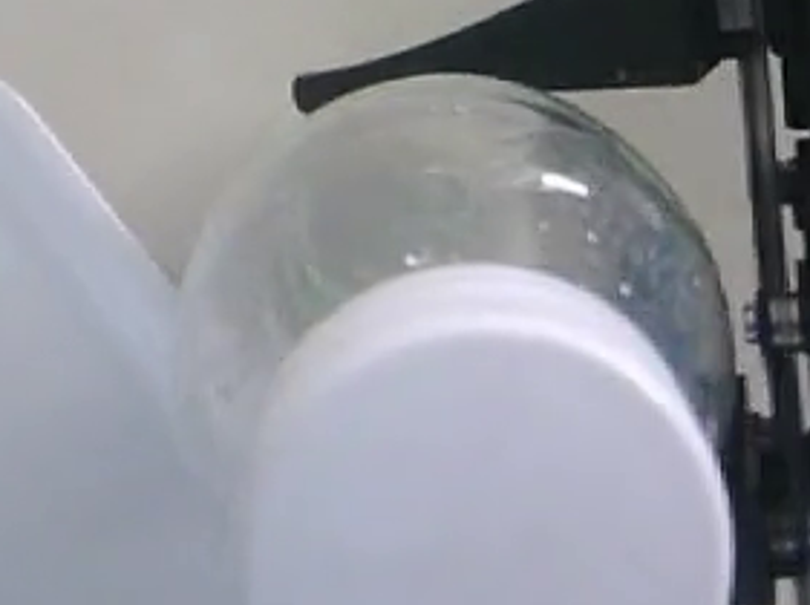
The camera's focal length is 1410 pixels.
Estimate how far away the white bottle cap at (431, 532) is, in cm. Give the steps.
Real size ≈ 3.6 cm
Edge pixels: (252, 532), (730, 532)
Size in the image = 730 − 252 = 478 px
Depth = focal length × real size / size in the image = 1410 × 3.6 / 478 = 10.6 cm
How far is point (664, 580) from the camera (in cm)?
10.7
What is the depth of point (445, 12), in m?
0.34
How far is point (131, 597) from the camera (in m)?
0.31
